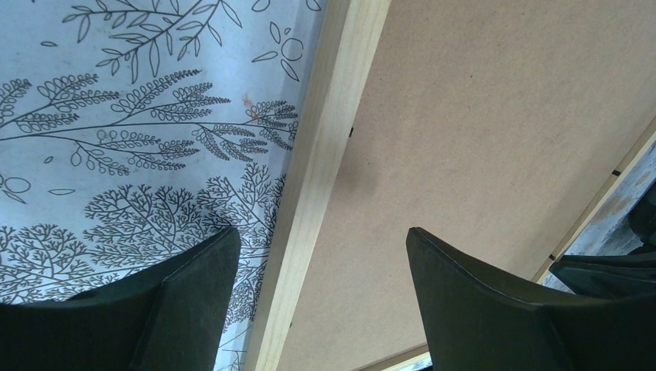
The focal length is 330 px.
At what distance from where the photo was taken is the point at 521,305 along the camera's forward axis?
6.2 cm

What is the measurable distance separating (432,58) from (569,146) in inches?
6.60

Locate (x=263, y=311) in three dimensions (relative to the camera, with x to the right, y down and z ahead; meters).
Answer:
(-0.035, 0.065, 0.177)

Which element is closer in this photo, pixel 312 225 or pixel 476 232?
pixel 312 225

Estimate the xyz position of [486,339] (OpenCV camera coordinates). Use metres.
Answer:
(0.036, 0.035, 0.076)

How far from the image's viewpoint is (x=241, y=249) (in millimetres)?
158

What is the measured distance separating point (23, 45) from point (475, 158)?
197 mm

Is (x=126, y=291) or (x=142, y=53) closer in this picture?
(x=126, y=291)

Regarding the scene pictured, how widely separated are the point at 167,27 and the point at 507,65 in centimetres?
15.1

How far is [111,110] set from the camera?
0.102 meters

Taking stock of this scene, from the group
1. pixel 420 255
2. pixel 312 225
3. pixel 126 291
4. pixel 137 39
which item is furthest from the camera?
pixel 312 225

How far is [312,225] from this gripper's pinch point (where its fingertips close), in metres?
0.007

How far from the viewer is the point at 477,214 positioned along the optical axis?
0.230 meters

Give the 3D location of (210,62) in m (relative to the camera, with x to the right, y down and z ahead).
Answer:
(-0.039, -0.041, 0.107)

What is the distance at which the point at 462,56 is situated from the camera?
0.481 feet

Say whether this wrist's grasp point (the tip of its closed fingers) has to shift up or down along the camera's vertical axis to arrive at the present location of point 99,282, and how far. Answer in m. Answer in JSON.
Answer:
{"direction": "down", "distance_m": 0.019}

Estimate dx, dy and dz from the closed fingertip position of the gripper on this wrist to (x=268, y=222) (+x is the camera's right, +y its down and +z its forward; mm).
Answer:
(-26, -3, 7)

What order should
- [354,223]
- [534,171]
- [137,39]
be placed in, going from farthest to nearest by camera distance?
[534,171] → [354,223] → [137,39]

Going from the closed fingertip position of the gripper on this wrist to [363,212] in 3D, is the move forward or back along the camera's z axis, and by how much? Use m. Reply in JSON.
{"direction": "forward", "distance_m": 0.024}

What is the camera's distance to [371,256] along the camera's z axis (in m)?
0.198

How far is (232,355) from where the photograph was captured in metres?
0.202

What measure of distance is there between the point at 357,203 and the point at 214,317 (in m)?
0.084

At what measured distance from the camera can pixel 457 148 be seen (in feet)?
0.590

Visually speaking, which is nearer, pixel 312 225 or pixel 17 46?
pixel 17 46

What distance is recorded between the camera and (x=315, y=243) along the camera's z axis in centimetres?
16.0

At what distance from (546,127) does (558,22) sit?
7.0cm

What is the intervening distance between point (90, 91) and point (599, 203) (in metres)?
0.404
